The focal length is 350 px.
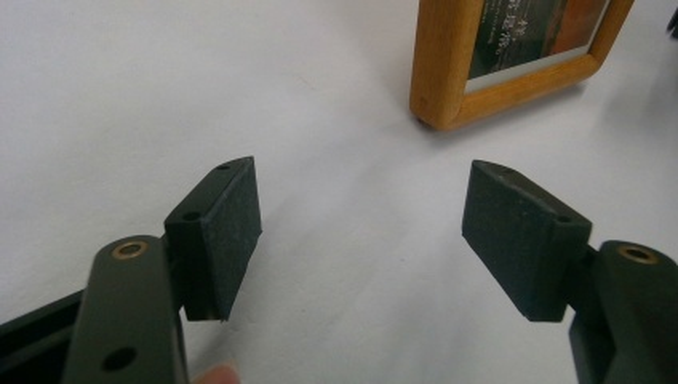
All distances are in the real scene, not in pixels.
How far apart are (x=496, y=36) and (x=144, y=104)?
141 mm

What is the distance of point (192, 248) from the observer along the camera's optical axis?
0.231 feet

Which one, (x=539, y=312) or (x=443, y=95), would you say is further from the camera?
(x=443, y=95)

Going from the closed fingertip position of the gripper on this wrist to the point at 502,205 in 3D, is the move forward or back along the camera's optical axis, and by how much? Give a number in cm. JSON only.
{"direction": "back", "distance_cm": 2.1}

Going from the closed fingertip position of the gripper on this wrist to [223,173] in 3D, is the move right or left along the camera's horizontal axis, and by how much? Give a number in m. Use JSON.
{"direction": "left", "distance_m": 0.035}

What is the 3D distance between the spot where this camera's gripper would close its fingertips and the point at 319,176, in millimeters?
31

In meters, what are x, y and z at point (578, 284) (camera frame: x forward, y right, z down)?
(0.071, 0.049, 0.019)

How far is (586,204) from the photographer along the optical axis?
0.523 feet

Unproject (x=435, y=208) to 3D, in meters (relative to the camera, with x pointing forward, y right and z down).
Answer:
(0.141, 0.039, 0.007)

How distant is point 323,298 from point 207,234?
0.185ft

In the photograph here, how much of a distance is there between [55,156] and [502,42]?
172 millimetres

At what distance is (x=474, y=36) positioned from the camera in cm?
12.7

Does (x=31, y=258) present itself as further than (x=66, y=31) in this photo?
No

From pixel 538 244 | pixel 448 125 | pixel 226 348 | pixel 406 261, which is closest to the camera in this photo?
pixel 538 244

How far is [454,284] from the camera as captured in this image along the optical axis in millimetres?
127

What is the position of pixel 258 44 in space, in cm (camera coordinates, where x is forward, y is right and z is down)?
(16.3, -3.8, -7.0)

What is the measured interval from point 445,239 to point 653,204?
0.118 m

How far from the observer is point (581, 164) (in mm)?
171

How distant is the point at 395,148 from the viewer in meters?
0.151

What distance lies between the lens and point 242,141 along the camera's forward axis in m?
0.136

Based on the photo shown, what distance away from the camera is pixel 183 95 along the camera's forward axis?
0.141 metres

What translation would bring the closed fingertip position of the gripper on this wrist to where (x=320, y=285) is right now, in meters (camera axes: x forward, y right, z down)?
(0.009, -0.011, 0.036)

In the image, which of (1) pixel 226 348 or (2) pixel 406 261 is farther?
(2) pixel 406 261

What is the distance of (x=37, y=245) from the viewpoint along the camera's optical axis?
104 mm

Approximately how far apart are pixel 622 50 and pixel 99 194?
302 millimetres

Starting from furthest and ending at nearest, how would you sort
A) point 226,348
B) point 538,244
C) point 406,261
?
1. point 406,261
2. point 226,348
3. point 538,244

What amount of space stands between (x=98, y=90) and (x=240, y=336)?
0.109 meters
